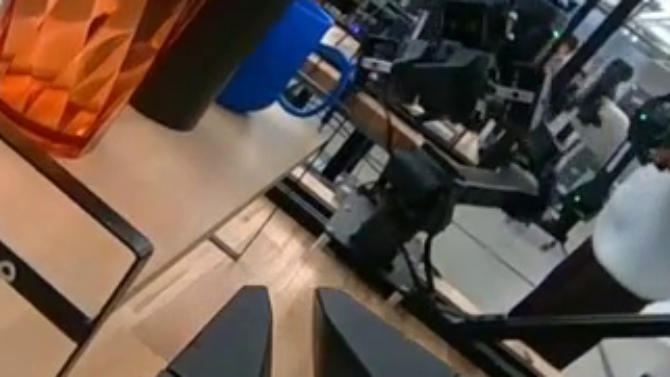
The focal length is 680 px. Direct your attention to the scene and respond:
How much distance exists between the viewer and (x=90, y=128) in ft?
0.965

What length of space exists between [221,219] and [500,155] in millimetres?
380

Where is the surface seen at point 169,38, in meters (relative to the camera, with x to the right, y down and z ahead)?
(-0.073, -0.066, 0.290)

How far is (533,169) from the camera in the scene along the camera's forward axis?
0.650m

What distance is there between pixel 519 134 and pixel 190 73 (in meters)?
0.364

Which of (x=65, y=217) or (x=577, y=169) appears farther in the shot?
(x=577, y=169)

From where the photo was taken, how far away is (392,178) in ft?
2.739

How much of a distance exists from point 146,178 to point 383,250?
0.542 meters

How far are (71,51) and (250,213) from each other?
1.703ft

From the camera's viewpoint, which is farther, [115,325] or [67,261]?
[115,325]

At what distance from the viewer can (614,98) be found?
69.8 centimetres

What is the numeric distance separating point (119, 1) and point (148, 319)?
11.86 inches

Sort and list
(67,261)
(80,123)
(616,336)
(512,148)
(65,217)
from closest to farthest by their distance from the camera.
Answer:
(67,261), (65,217), (80,123), (512,148), (616,336)

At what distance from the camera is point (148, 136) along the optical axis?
37.6 centimetres

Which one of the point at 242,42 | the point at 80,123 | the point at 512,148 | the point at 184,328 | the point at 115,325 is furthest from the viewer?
the point at 512,148

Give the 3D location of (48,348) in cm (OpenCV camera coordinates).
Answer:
(-18.1, 10.2, 40.4)

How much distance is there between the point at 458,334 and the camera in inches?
33.35

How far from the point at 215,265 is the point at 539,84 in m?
0.354

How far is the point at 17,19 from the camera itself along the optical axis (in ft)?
0.872

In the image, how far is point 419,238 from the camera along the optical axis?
34.24 inches

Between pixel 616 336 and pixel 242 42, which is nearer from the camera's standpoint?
pixel 242 42

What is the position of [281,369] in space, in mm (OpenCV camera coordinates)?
(-46, 152, 564)

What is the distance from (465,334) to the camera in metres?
0.847
